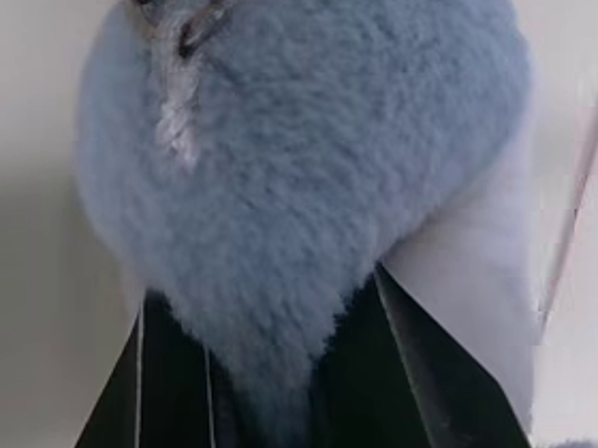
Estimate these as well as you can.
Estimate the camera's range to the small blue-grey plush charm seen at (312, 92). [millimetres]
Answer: In camera coordinates, the small blue-grey plush charm seen at (312, 92) has a depth of 73 millimetres.
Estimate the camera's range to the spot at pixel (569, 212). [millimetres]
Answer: In camera coordinates, the spot at pixel (569, 212) has a depth of 191 millimetres.
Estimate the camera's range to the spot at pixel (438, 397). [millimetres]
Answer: In camera coordinates, the spot at pixel (438, 397) has a depth of 67 millimetres.
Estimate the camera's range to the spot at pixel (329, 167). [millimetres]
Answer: In camera coordinates, the spot at pixel (329, 167) has a depth of 72 millimetres.
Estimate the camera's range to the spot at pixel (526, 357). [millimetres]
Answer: In camera coordinates, the spot at pixel (526, 357) has a depth of 96 millimetres.
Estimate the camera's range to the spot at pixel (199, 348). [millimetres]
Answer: In camera coordinates, the spot at pixel (199, 348) has a depth of 68 millimetres.
